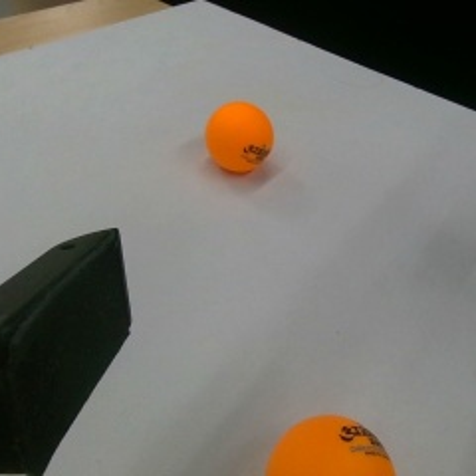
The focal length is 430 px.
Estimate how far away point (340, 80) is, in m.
0.369
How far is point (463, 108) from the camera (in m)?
0.369
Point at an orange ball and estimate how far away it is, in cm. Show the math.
Location: (326, 447)
Edges: (276, 445), (381, 445)
Span in pixels = 381 - 276 = 105 px
Physical span ≈ 3.1 cm
Depth = focal length * physical span / span in pixels = 430 * 3.1 / 105 = 12.7 cm
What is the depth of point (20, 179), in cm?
22.7
